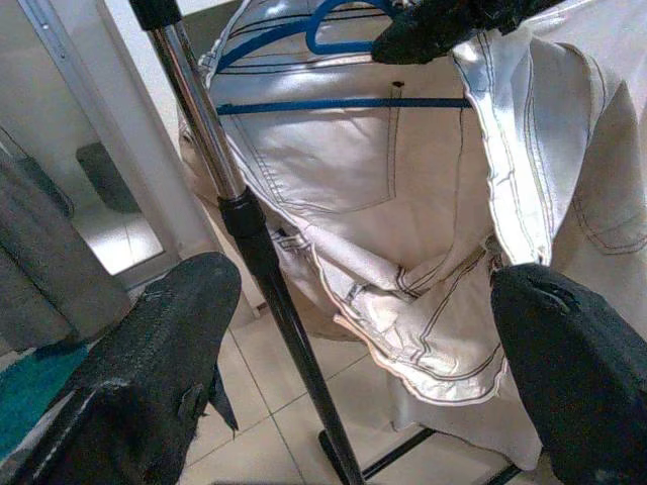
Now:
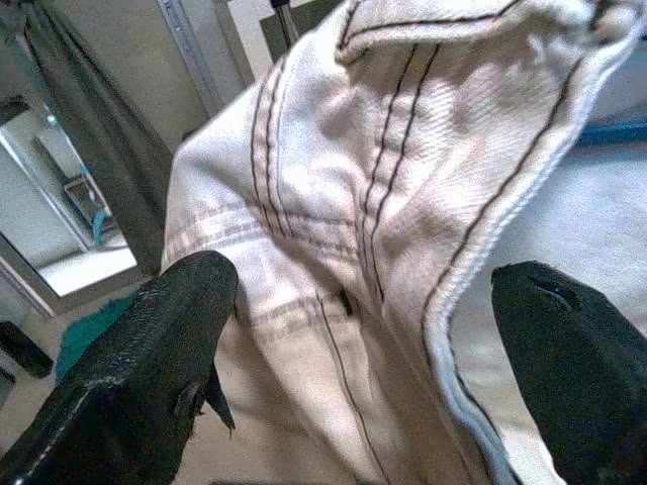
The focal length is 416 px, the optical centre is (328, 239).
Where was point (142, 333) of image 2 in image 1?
on the gripper
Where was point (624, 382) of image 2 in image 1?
on the gripper
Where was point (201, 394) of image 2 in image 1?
on the gripper
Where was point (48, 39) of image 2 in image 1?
out of view
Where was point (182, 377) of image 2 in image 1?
on the gripper
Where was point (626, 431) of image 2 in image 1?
on the gripper
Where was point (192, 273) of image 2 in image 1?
on the gripper
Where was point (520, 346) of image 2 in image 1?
on the gripper
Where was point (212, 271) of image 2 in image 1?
on the gripper
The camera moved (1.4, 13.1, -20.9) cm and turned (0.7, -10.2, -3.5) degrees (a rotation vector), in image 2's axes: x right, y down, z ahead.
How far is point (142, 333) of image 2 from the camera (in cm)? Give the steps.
Same point in image 1: it moves with the camera, so can't triangulate
Estimated depth ≈ 6.5 cm
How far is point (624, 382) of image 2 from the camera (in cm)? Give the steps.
Same point in image 1: it moves with the camera, so can't triangulate
Estimated depth ≈ 6.3 cm
